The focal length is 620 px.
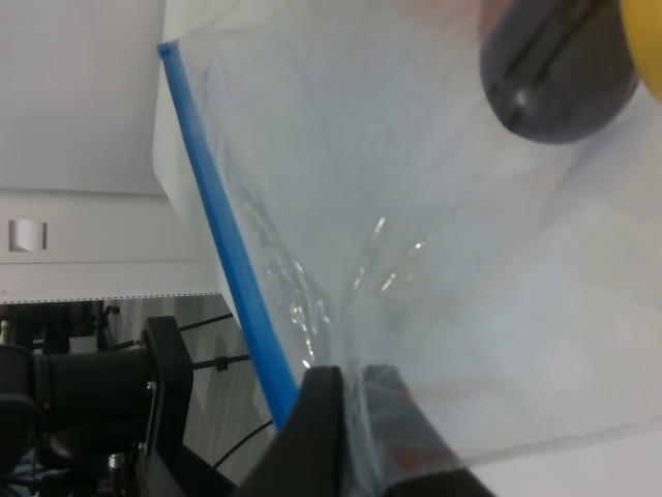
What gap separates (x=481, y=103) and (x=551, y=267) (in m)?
0.083

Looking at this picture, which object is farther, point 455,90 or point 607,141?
point 455,90

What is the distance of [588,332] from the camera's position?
0.232 m

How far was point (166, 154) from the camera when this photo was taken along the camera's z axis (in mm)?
806

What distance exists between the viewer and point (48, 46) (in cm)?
80.4

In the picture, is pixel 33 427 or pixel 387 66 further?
pixel 33 427

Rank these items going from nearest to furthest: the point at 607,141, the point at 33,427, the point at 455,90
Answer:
the point at 607,141 → the point at 455,90 → the point at 33,427

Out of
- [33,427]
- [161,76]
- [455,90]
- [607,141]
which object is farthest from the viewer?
[161,76]

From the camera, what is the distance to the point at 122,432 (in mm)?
592

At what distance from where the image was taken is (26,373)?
0.549 metres

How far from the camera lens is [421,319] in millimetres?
311

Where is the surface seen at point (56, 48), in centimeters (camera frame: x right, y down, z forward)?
(-34.9, -26.2, 80.8)

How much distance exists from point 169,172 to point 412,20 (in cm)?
52.5

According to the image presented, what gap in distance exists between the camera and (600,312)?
22.8cm

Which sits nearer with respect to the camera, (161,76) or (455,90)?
(455,90)

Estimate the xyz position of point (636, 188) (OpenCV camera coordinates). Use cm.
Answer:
(10.6, -2.2, 21.6)

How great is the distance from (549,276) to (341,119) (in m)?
0.177

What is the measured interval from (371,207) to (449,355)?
0.313 feet

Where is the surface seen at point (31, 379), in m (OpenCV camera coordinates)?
(-0.260, 0.111, 0.551)

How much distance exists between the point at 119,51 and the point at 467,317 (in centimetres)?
70.8

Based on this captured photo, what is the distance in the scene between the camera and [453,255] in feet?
0.962

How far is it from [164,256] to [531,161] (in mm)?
1366

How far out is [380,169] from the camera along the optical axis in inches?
13.55
